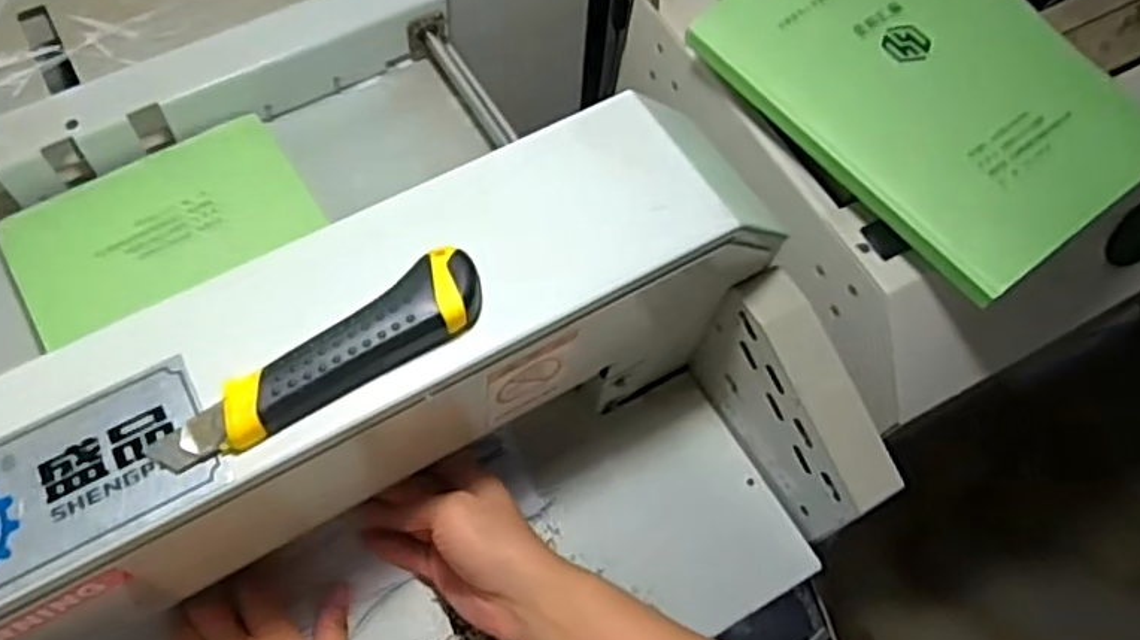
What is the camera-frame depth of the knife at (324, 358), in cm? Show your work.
Edges: (164, 471), (478, 272)
Physical span parallel to the image plane ≈ 16.7 cm
Span in the image = √((478 − 164)² + (471 − 272)²) = 372 px
Focal length ≈ 850 px
Depth = focal length × physical span ÷ span in the image = 850 × 16.7 ÷ 372 = 38.2 cm
